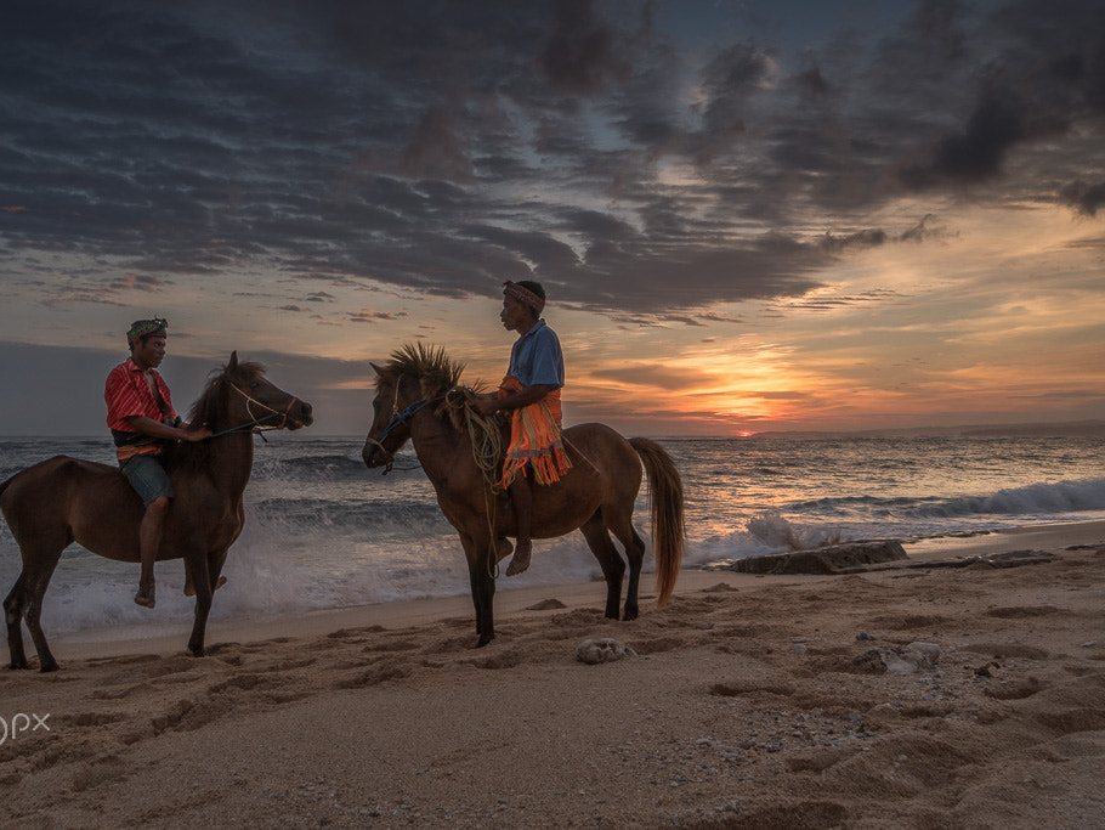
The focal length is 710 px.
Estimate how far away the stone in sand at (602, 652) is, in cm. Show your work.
Edges: (575, 658), (633, 650)
Physical size: about 35.9 cm
Size in pixels = sqrt((633 - 575)^2 + (658 - 650)^2) = 59 px
Depth = focal length * physical size / size in pixels = 710 * 35.9 / 59 = 432.0 cm
